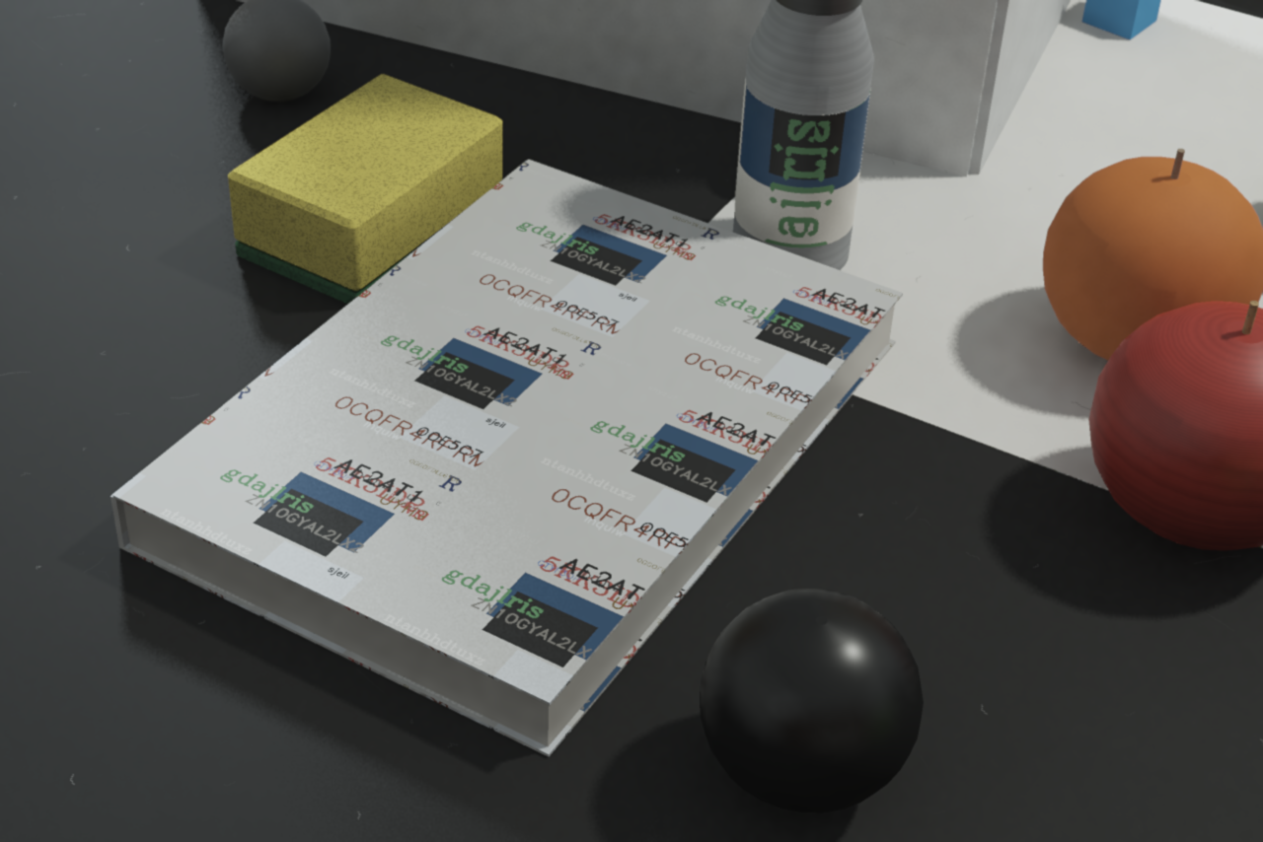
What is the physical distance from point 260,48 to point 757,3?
0.617ft

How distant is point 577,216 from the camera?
691mm

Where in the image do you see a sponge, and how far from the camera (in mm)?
(363,185), 676 mm

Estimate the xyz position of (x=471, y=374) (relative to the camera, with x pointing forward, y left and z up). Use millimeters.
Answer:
(620, 50, 15)

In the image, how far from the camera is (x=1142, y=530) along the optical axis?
0.607 metres

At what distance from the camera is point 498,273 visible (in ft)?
2.173

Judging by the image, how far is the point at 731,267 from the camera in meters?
0.670

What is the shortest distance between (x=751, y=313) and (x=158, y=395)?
19.3 centimetres

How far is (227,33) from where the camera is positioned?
2.507 feet

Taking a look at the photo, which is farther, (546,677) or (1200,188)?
(1200,188)

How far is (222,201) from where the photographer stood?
72.8 cm

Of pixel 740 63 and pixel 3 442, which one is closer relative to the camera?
pixel 3 442

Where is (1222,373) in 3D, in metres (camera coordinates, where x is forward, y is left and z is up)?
(0.561, -0.166, 0.013)

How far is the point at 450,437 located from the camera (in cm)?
59.6

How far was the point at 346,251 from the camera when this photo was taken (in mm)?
666

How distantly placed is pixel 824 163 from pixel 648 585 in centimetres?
18.8

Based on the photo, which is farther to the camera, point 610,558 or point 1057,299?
point 1057,299

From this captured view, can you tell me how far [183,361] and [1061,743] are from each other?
306mm
